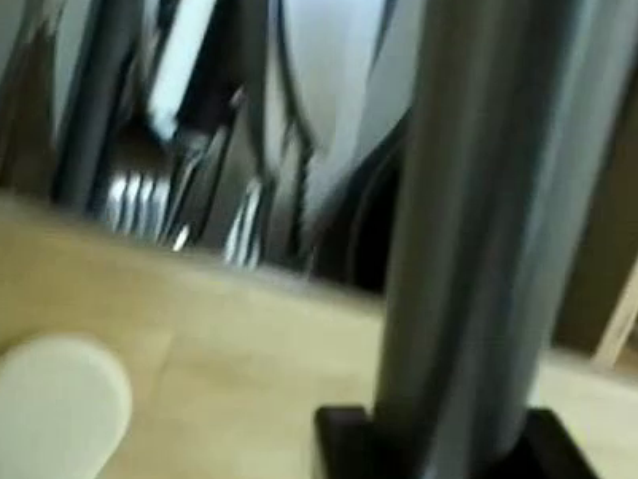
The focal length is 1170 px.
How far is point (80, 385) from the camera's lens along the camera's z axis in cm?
36.1

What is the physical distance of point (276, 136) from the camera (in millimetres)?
541

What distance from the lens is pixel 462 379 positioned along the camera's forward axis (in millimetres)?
147

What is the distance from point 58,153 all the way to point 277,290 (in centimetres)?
19.0

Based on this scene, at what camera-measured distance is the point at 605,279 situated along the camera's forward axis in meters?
0.55

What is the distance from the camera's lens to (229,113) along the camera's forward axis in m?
0.54

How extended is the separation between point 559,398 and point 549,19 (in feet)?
1.02

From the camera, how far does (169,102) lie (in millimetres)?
528

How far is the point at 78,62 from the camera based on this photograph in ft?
1.74

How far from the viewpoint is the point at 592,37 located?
5.00 inches

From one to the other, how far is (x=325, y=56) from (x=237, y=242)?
94 mm

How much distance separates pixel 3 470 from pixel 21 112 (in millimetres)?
210

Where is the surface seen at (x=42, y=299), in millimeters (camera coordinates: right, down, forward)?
(-87, 19, 359)

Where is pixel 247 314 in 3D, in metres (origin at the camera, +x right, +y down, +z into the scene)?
(-0.024, 0.024, 0.379)

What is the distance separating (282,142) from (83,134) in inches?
3.58

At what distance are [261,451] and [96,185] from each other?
18.7cm

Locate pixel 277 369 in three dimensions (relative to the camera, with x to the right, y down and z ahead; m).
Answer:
(-0.014, 0.044, 0.388)

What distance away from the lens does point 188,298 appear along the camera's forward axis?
37.2cm
